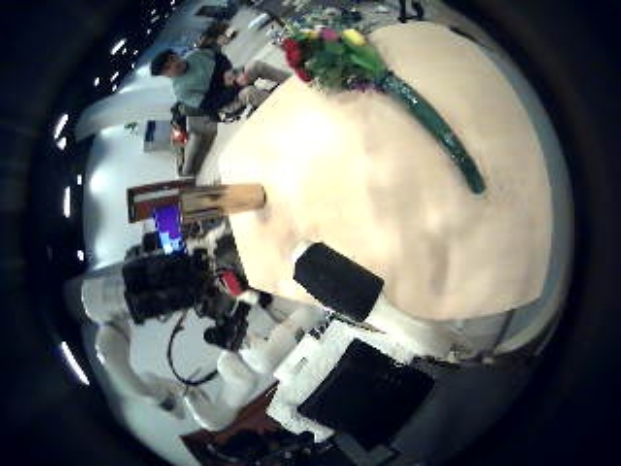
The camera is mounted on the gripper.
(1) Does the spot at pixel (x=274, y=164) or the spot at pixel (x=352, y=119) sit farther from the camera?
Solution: The spot at pixel (x=274, y=164)
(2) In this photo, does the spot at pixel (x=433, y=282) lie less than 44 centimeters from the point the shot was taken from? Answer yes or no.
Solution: Yes
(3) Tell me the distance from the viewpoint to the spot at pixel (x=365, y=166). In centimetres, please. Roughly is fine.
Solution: Around 29 centimeters
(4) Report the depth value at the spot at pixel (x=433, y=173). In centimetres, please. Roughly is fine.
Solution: Around 21 centimeters
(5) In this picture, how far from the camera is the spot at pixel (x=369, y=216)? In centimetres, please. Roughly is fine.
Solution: Around 31 centimeters
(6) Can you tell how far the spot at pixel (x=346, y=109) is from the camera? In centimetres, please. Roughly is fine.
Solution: Around 28 centimeters
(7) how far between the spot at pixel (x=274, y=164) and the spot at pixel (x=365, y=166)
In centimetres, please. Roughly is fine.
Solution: Around 30 centimeters
